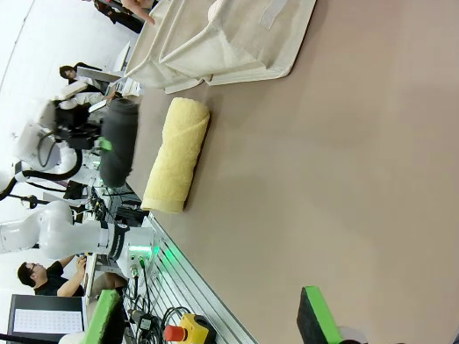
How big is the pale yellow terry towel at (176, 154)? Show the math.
Actual span ≈ 20.8 cm
Opposite edges: (161, 209), (192, 100)
Span in pixels = √((192 − 161)² + (209 − 100)²) = 113 px
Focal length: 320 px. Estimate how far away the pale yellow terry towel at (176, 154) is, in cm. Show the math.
Distance = focal length × actual span ÷ span in pixels = 320 × 20.8 ÷ 113 = 58.9 cm
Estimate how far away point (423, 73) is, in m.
0.229
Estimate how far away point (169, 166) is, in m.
0.562
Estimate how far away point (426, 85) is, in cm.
22.6
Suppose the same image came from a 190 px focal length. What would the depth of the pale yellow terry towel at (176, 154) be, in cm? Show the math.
Distance = focal length × actual span ÷ span in pixels = 190 × 20.8 ÷ 113 = 35.0 cm
